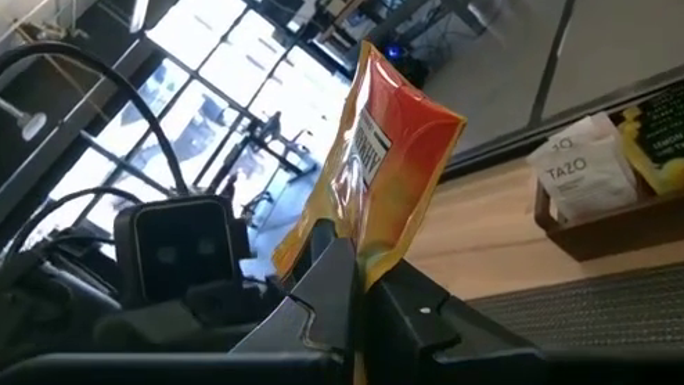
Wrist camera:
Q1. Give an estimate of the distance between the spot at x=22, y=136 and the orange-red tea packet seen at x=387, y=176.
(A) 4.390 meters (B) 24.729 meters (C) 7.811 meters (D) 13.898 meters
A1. (A) 4.390 meters

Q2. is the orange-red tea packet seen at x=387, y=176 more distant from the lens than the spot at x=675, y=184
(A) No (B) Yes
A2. (A) No

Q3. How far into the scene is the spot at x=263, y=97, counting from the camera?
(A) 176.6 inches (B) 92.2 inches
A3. (A) 176.6 inches

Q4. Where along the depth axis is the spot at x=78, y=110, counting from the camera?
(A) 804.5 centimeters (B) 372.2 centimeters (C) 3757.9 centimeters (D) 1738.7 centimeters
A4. (B) 372.2 centimeters

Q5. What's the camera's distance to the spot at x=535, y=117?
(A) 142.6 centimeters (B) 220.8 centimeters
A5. (B) 220.8 centimeters

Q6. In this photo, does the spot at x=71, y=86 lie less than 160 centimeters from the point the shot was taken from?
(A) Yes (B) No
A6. (B) No

